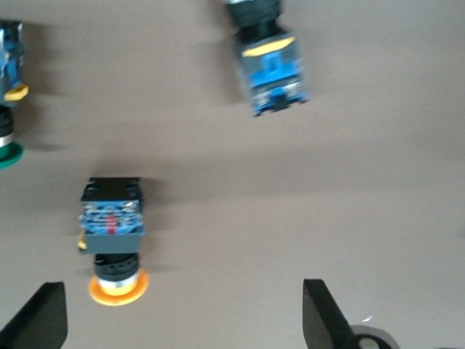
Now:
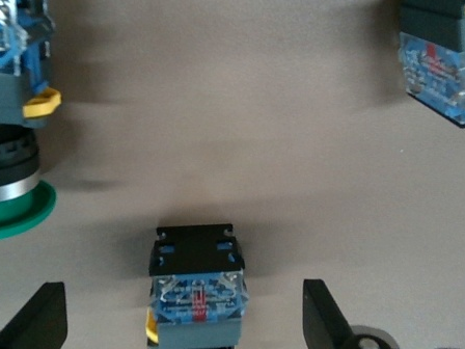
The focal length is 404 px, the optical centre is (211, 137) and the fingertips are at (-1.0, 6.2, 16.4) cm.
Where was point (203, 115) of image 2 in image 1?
[118, 106]
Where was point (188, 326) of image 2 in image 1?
[104, 237]
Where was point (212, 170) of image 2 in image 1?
[124, 141]
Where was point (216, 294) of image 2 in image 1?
[121, 215]
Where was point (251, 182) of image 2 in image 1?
[149, 149]
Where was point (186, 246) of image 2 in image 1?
[106, 187]
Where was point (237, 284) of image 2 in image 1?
[135, 209]
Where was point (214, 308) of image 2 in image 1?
[120, 225]
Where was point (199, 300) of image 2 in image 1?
[111, 219]
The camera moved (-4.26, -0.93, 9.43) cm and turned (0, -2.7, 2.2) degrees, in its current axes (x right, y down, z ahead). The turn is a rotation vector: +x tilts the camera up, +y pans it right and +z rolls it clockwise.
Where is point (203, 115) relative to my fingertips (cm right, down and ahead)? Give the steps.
Same point in image 1: (118, 106)
Lens distortion: small
Without the rotation = (118, 106) rotated by (0, 2.7, -2.2) degrees = (137, 109)
Disparity in x = 137 − 203 = -66 px
Pixels from centre = 137 − 211 = -74 px
Depth = (focal length × move right − pixels from centre × move ahead) / disparity = (404 × (-4.26) − (-74) × 9.43) / (-66) = (-1721.04 − (-697.82)) / (-66) = -1023.22 / (-66) = 15.5 cm
Right of the camera = (x − centre x) × depth / focal length = (203 − 211) × 15.5 / 404 = -0.3 cm
Down from the camera = (y − centre y) × depth / focal length = (115 − 137) × 15.5 / 404 = -0.8 cm
From the fingertips = (right, down, depth) − fingertips = (-0.3, -0.8, 15.5) − (-1.0, 6.2, 16.4) = (0.7, -7.0, -0.9) cm
If I closed now, would that point be between the fingertips? no
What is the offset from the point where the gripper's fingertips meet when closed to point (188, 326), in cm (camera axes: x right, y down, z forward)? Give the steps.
Same point in image 1: (104, 237)
Lens distortion: small
Without the rotation = (104, 237) rotated by (0, 2.7, -2.2) degrees = (128, 240)
Disparity in y = 240 − 326 = -86 px
Pixels from centre = 240 − 137 = 103 px
Depth = (focal length × move down − pixels from centre × move ahead) / disparity = (404 × (-0.93) − 103 × 9.43) / (-86) = (-375.72 − 971.29) / (-86) = -1347.01 / (-86) = 15.7 cm
Right of the camera = (x − centre x) × depth / focal length = (188 − 211) × 15.7 / 404 = -0.9 cm
Down from the camera = (y − centre y) × depth / focal length = (326 − 137) × 15.7 / 404 = 7.3 cm
From the fingertips = (right, down, depth) − fingertips = (-0.9, 7.3, 15.7) − (-1.0, 6.2, 16.4) = (0.1, 1.1, -0.7) cm
If I closed now, would that point be between the fingertips? maybe
